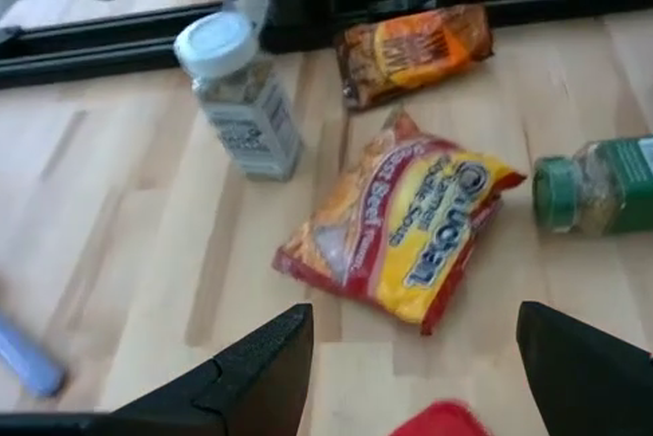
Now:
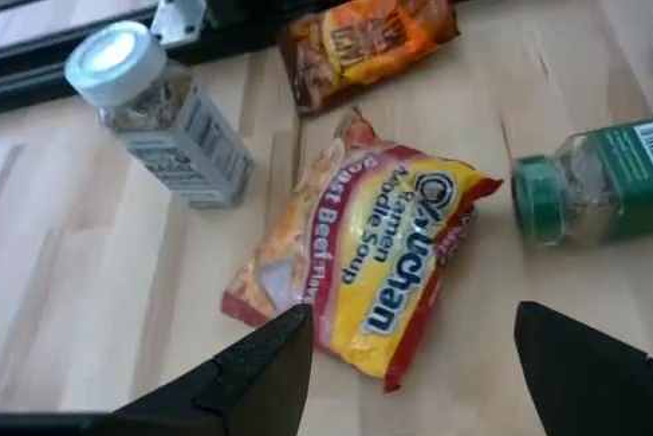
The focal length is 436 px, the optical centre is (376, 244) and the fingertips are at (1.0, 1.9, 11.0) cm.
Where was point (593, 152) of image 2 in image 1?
[604, 157]
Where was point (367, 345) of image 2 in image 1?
[409, 294]
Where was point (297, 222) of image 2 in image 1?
[351, 193]
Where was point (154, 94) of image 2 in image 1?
[245, 74]
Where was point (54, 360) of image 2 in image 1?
[116, 299]
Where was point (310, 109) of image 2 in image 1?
[358, 104]
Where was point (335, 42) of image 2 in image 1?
[384, 50]
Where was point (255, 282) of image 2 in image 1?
[310, 241]
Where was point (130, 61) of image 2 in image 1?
[232, 43]
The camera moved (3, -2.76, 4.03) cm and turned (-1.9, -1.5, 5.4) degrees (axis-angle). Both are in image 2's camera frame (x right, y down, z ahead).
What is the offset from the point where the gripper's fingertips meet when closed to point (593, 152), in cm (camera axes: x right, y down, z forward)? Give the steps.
Match in image 1: (604, 157)
Lens distortion: small
Without the rotation = (604, 157) rotated by (1.9, 1.5, -5.4) degrees = (610, 118)
Disparity in y = 118 - 152 = -34 px
Pixels from centre = 118 - 244 = -126 px
Depth = (focal length * move down - pixels from centre * move ahead) / disparity = (436 * (-2.76) - (-126) * 4.03) / (-34) = (-1203.36 - (-507.78)) / (-34) = -695.58 / (-34) = 20.5 cm
Right of the camera = (x - centre x) * depth / focal length = (593 - 376) * 20.5 / 436 = 10.2 cm
Down from the camera = (y - centre y) * depth / focal length = (152 - 244) * 20.5 / 436 = -4.3 cm
Offset = (right, down, depth) - fingertips = (10.2, -4.3, 20.5) - (1.0, 1.9, 11.0) = (9.2, -6.2, 9.5) cm
Between the fingers? no
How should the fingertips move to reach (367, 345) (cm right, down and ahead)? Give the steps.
Match in image 1: (409, 294)
Lens distortion: small
Without the rotation = (409, 294) rotated by (1.9, 1.5, -5.4) degrees = (424, 276)
Disparity in y = 276 - 345 = -69 px
Pixels from centre = 276 - 244 = 32 px
Depth = (focal length * move down - pixels from centre * move ahead) / disparity = (436 * (-2.76) - 32 * 4.03) / (-69) = (-1203.36 - 128.96) / (-69) = -1332.32 / (-69) = 19.3 cm
Right of the camera = (x - centre x) * depth / focal length = (367 - 376) * 19.3 / 436 = -0.4 cm
Down from the camera = (y - centre y) * depth / focal length = (345 - 244) * 19.3 / 436 = 4.5 cm
Offset = (right, down, depth) - fingertips = (-0.4, 4.5, 19.3) - (1.0, 1.9, 11.0) = (-1.4, 2.6, 8.3) cm
Between the fingers? no
